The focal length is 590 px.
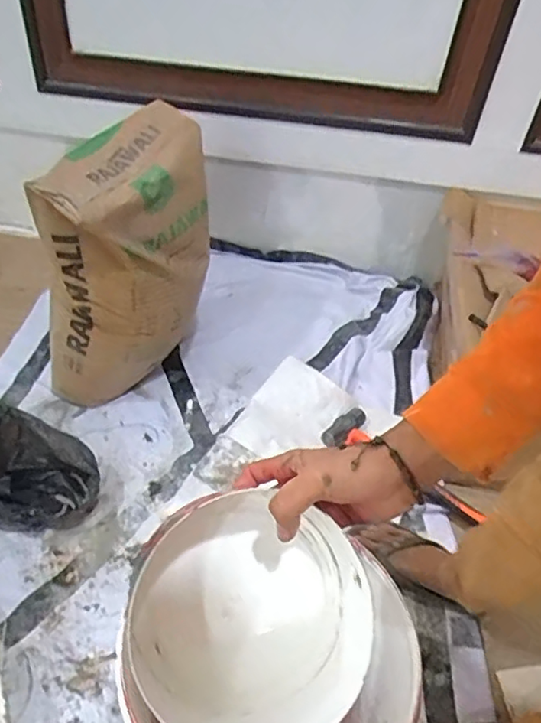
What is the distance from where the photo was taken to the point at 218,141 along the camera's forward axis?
1261mm

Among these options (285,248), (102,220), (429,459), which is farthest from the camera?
(285,248)

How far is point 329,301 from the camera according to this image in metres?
1.490

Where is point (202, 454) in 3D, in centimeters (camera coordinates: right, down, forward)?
(-13.3, 18.1, 114.2)

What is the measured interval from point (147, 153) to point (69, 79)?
36.9 cm

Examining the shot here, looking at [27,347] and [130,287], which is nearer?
[130,287]

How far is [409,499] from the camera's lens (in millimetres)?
445

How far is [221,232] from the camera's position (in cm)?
147.3

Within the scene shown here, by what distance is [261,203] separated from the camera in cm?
146.4

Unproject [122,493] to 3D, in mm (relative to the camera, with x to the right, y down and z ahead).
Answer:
(-276, 246, 1078)

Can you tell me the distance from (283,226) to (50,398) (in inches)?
28.69

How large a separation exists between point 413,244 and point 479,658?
957 mm

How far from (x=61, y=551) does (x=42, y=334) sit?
20.44 inches

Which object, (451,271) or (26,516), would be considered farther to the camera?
(451,271)

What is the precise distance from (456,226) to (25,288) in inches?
39.83

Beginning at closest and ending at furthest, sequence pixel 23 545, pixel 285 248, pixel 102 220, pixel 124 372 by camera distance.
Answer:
pixel 102 220 → pixel 23 545 → pixel 124 372 → pixel 285 248

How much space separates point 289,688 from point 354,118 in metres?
1.104

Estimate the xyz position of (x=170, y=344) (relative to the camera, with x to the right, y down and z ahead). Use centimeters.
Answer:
(-20.8, -3.4, 121.0)

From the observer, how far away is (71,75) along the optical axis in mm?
1214

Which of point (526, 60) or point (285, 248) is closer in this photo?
point (526, 60)

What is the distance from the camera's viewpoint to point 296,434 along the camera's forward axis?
1.195 metres

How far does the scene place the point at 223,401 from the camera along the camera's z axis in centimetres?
125.4

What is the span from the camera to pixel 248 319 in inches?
56.38
